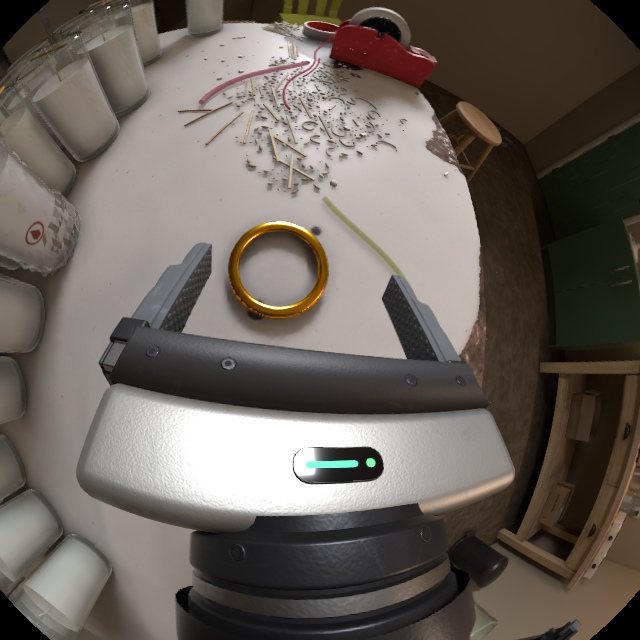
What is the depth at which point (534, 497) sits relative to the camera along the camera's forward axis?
982 millimetres

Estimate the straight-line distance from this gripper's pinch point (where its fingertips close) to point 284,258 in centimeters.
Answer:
7.4

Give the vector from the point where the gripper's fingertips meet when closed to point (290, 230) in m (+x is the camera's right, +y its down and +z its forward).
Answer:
(-0.015, -0.049, 0.061)

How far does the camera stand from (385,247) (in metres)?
0.240

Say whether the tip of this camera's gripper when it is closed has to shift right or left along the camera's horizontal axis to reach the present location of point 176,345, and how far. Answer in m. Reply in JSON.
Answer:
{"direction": "left", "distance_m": 0.027}

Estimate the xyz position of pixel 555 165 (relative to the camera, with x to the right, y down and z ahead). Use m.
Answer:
(2.338, -1.534, 1.365)

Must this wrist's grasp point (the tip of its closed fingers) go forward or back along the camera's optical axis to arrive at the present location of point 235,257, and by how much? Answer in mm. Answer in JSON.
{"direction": "forward", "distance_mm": 47}

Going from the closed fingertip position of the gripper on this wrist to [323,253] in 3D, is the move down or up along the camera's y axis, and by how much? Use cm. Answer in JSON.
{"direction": "up", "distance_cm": 2.8}

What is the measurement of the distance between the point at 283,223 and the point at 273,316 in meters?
0.083

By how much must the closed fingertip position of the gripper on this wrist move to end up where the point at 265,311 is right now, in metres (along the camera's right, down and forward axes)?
(-0.033, 0.023, 0.049)

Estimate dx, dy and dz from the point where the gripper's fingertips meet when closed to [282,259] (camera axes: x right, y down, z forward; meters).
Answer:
(-0.023, -0.024, 0.066)

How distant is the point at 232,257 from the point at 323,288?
81 mm

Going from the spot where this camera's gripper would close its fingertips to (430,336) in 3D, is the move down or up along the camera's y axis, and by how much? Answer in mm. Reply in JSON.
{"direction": "down", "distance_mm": 37}

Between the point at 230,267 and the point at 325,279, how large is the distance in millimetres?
80

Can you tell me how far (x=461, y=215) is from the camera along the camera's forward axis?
0.900 ft

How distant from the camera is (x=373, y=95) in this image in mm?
273

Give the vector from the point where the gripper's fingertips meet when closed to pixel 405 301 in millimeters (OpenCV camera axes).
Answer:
(58, 19, -15)

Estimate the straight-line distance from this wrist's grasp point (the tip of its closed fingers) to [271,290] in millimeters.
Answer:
69

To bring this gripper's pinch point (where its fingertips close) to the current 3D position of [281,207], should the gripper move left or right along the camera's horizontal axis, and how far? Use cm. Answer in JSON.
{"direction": "left", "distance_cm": 2.6}

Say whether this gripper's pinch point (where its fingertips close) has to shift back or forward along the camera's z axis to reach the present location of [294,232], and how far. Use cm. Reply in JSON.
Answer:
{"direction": "forward", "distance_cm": 6.2}
